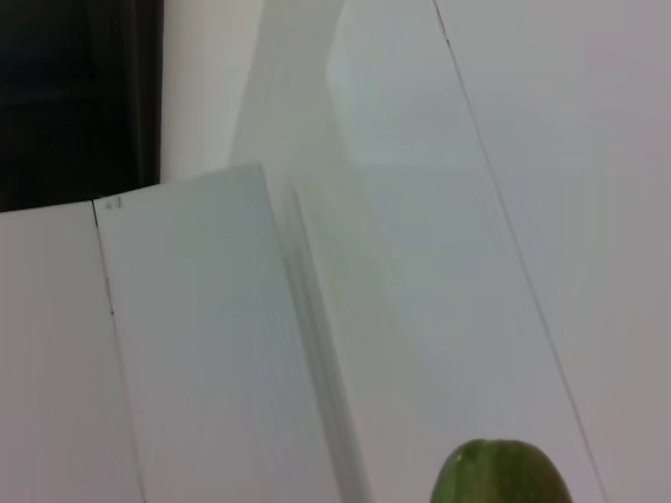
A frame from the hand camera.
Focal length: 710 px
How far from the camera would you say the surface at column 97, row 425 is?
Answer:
52.5 inches
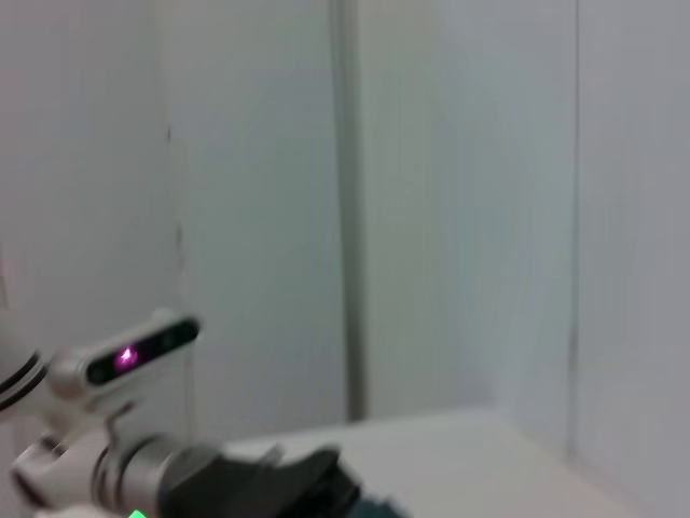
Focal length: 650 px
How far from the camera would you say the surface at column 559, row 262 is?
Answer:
30.0 inches
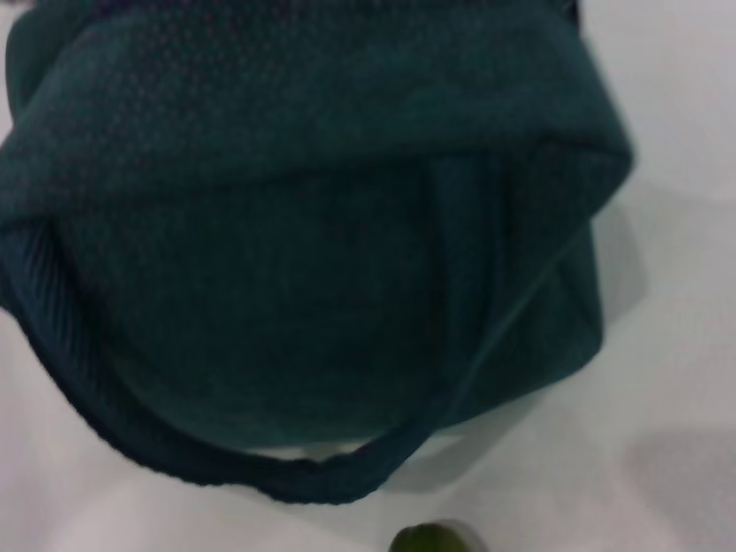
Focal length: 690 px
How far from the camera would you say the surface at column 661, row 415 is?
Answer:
11.6 inches
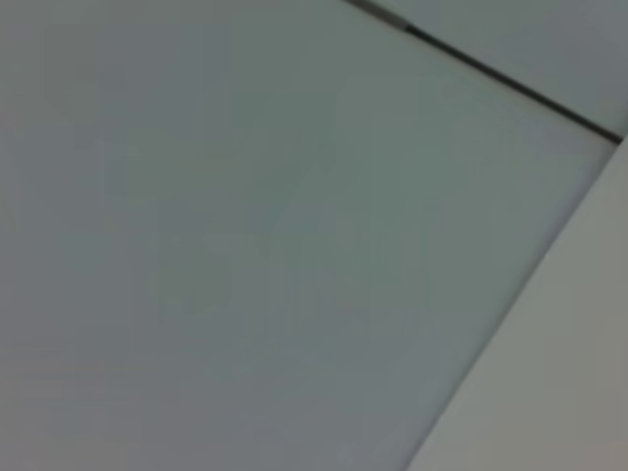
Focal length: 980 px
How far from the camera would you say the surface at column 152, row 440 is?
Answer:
19.2 inches
